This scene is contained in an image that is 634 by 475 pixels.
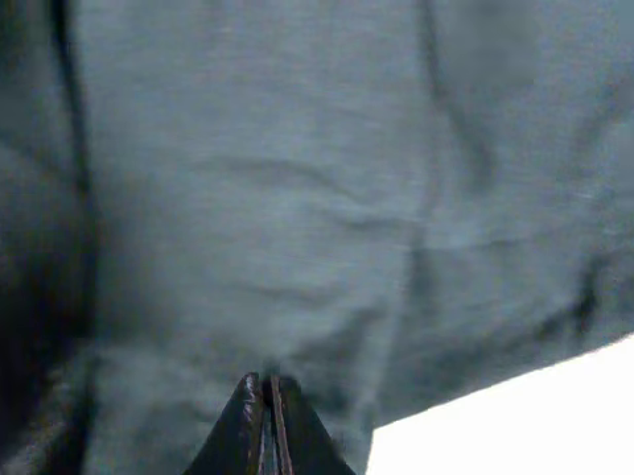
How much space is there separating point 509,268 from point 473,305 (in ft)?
0.05

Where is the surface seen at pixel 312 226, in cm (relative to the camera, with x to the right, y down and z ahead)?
(-0.2, -0.3, 11.8)

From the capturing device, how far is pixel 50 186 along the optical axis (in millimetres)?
99

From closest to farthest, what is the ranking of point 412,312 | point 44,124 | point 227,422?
point 227,422
point 44,124
point 412,312

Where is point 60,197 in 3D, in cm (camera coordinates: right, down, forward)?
(-6.4, -1.0, 10.0)

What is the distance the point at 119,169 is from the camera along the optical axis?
9.8cm

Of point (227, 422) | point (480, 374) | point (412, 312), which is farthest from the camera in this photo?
point (480, 374)

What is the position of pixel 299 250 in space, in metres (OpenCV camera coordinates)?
(-0.005, 0.003, 0.118)

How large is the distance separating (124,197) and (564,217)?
13.2 cm

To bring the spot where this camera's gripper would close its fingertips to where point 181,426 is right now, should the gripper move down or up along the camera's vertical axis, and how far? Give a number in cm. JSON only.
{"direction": "down", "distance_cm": 2.2}

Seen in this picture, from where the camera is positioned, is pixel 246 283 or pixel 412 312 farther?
pixel 412 312

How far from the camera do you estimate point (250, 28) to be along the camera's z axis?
0.306ft

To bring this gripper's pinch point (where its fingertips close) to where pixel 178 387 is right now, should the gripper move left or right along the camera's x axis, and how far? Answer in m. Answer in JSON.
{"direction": "left", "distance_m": 0.031}

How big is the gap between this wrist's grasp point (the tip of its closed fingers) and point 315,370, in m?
0.04

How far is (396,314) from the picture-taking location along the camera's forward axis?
0.14 meters

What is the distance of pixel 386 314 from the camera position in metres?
0.14

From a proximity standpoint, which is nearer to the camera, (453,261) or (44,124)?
(44,124)

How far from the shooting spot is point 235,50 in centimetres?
9.4

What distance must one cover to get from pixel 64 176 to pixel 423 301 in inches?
4.27

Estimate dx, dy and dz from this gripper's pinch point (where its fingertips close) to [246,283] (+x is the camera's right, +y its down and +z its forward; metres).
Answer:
(-0.010, -0.022, 0.022)

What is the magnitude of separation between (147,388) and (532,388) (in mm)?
141

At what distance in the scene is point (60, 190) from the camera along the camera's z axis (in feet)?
0.33

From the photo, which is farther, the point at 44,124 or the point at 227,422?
the point at 44,124

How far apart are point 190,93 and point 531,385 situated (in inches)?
6.30

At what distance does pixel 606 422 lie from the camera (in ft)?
0.60

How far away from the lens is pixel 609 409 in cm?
18.2
